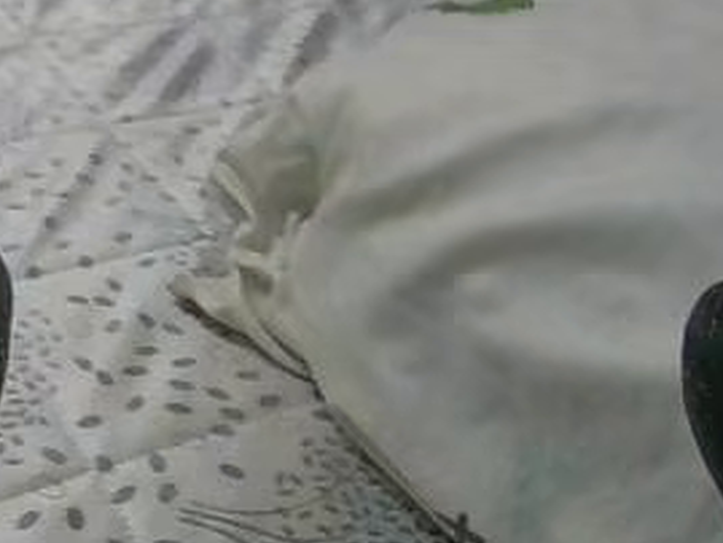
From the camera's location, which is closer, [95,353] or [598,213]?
[598,213]

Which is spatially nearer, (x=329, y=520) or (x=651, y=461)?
(x=651, y=461)

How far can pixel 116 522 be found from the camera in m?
0.335

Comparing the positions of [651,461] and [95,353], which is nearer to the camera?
[651,461]

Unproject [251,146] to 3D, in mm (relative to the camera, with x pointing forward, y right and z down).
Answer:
(419, -43, -49)

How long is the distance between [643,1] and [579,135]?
0.077 metres

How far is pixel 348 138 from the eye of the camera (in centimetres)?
37.9

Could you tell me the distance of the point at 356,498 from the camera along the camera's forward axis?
0.362m

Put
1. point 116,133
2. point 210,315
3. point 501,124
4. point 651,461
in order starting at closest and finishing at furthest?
point 651,461, point 501,124, point 210,315, point 116,133

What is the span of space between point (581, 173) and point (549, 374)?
60 mm

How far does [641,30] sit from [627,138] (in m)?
0.056

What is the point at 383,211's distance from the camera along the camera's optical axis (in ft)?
1.186

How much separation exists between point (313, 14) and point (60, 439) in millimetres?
392

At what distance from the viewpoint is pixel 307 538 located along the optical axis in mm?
345

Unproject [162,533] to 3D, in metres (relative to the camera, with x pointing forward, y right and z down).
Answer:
(0.335, -0.061, 0.080)

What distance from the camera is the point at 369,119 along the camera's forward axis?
1.224ft

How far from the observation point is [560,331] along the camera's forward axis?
314 millimetres

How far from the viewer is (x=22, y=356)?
385mm

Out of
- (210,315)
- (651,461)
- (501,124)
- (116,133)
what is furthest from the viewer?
(116,133)

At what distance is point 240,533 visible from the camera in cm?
34.1

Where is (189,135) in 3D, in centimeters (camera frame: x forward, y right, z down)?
(52.9, -8.5, -6.7)

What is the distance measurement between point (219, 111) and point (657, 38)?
0.849 ft
